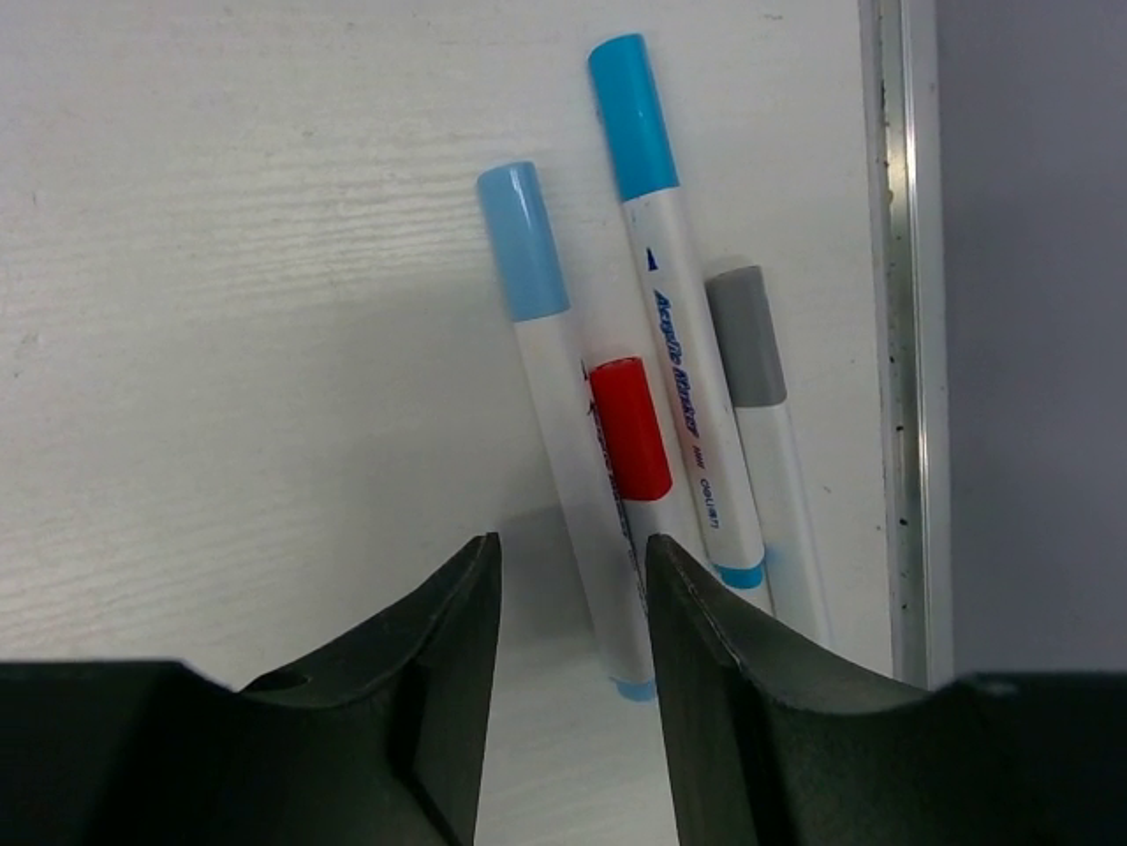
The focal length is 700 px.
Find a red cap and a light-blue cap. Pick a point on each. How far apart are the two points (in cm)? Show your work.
Red cap: at (620, 388), depth ≈ 14.7 cm
Light-blue cap: at (511, 198), depth ≈ 13.7 cm
Gap across the image ≈ 4.3 cm
Depth gap = 14.7 − 13.7 = 1.0 cm
Total distance = √(gap across the image² + depth gap²) = √(4.3² + 1.0²) = 4.4 cm
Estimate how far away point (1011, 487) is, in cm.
19.0
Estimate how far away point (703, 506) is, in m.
0.16
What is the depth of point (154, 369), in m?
0.13
